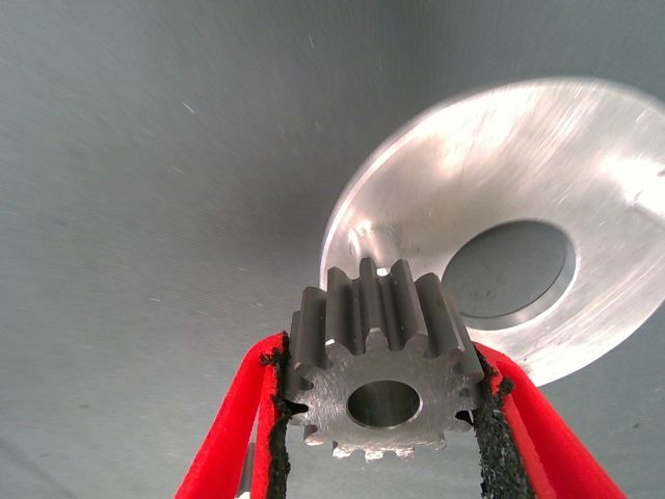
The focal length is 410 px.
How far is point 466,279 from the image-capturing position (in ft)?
0.498

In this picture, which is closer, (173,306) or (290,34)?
(290,34)

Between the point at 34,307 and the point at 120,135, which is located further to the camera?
the point at 34,307

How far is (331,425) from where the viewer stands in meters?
0.084

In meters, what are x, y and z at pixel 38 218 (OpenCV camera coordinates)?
(-0.095, -0.011, 0.126)

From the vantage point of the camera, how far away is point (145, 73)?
106 millimetres

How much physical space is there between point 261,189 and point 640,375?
0.199m

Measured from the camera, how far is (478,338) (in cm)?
16.3

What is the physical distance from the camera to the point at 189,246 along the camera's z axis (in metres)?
0.136

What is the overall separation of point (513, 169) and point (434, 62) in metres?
0.041

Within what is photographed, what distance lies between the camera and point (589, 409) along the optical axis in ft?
0.677

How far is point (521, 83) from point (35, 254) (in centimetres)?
16.2

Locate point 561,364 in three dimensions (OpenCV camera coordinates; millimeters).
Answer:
(97, 48, 175)

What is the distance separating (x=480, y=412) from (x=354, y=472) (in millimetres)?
167

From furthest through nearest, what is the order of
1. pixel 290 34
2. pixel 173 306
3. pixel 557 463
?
pixel 173 306, pixel 290 34, pixel 557 463

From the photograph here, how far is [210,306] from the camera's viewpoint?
151 mm

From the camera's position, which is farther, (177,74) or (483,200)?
(483,200)

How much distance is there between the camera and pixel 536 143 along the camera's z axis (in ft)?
0.395

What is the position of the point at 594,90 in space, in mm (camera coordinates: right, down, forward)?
(72, -46, 113)

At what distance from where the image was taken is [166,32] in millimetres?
101

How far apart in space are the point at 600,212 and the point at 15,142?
18.2cm

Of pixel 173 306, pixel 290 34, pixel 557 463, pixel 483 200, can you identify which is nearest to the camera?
pixel 557 463

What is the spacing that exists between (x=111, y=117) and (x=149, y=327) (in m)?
0.080
